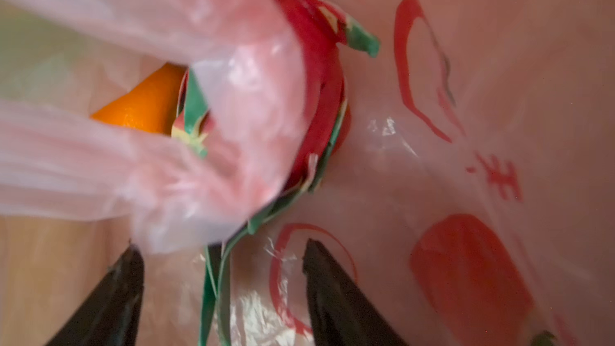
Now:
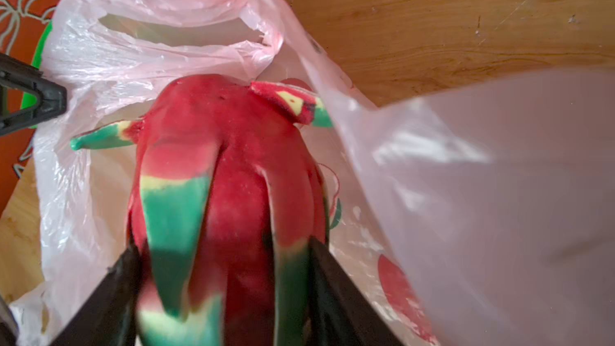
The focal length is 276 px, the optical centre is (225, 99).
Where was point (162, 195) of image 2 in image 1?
moved
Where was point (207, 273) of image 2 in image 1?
moved
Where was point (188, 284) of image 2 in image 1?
moved
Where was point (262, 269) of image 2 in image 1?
moved
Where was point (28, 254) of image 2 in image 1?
out of view
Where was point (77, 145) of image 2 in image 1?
moved
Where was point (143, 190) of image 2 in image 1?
moved
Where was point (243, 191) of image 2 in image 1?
moved
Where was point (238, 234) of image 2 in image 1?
moved
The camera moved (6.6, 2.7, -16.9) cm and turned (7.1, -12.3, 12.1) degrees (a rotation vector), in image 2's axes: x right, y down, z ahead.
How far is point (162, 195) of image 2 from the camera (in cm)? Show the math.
Same point in image 1: it moved, so can't triangulate
Depth: about 7.6 cm
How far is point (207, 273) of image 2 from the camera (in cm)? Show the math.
Same point in image 1: it moved, so can't triangulate
Depth: about 7.0 cm
